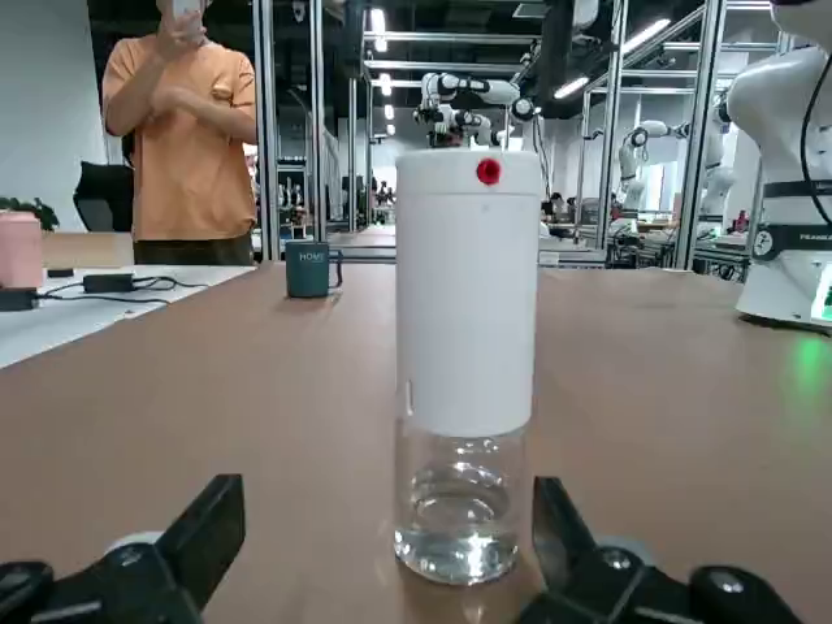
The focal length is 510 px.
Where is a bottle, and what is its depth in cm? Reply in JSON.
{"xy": [469, 204], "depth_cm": 18.4}
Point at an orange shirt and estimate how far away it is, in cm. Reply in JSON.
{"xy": [195, 195], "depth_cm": 157.4}
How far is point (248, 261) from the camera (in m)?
1.707
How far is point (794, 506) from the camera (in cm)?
28.9
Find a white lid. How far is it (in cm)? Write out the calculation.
Location: (429, 172)
Edge pixels: (398, 172), (540, 172)
Size in the image = 540 - 398 = 142 px
True size ≈ 5.5 cm
Distance from the camera = focal length × true size / size in the image = 510 × 5.5 / 142 = 19.8 cm
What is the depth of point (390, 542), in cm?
25.3
